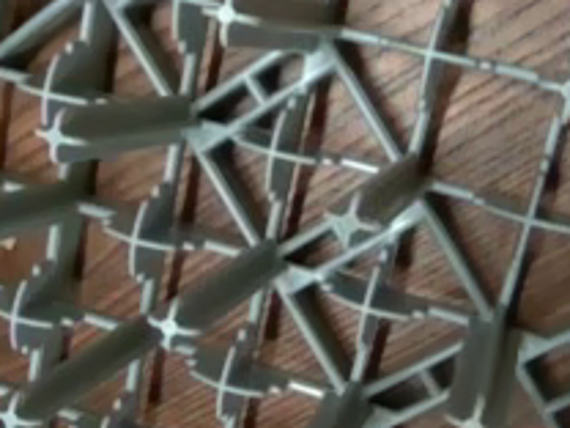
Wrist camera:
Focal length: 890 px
The surface at [565, 404] is at a depth of 27 cm.
The depth of the surface at [184, 80] is 28 cm.
The camera depth at the surface at [179, 168] is 29 cm.
The z-distance from the camera to the surface at [456, 168] is 28 cm.
